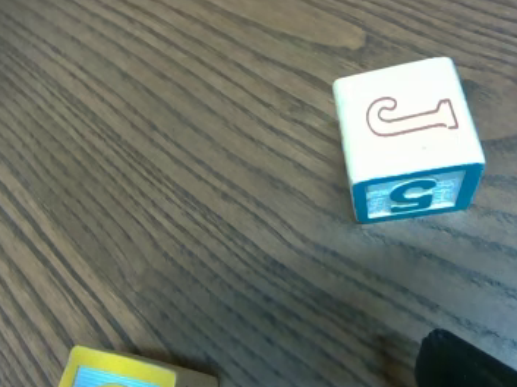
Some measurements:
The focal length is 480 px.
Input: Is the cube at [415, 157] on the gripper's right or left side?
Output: Going by the photo, right.
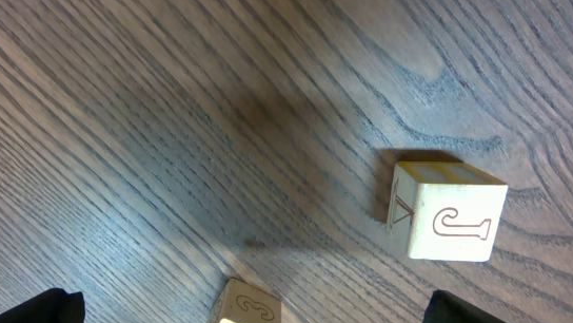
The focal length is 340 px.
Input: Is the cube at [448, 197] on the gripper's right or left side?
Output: Going by the photo, right.
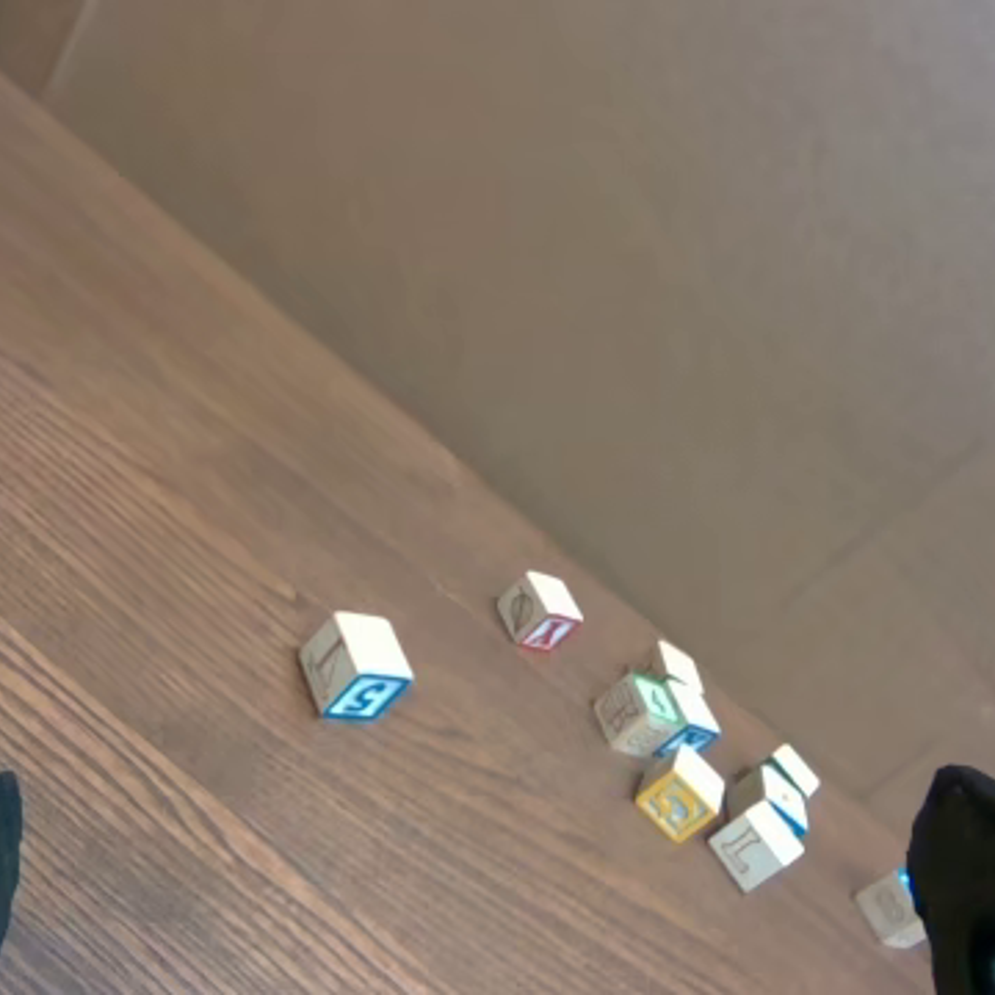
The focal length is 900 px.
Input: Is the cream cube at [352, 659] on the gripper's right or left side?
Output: Going by the photo, left.
